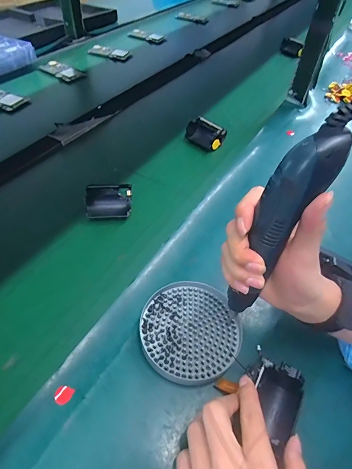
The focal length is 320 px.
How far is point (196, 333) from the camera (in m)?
0.358
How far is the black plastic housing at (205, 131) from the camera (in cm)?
63.5
